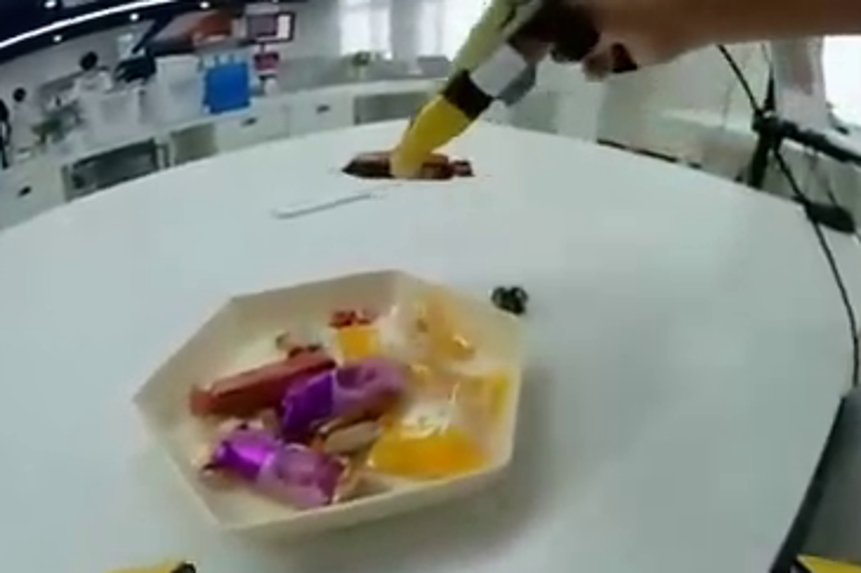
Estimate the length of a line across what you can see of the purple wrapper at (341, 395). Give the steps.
True size ≈ 6.7 cm
Edge pixels: (281, 413), (405, 376)
Size in the image = √((405 − 281)² + (413 − 376)²) = 129 px
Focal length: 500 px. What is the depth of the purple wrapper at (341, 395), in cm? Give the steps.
Depth = focal length × true size ÷ size in the image = 500 × 6.7 ÷ 129 = 26.0 cm
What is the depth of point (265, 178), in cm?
72.9
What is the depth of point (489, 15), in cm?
28.1
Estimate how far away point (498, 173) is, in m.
0.742
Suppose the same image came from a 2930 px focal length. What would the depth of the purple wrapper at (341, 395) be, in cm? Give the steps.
Depth = focal length × true size ÷ size in the image = 2930 × 6.7 ÷ 129 = 152.2 cm
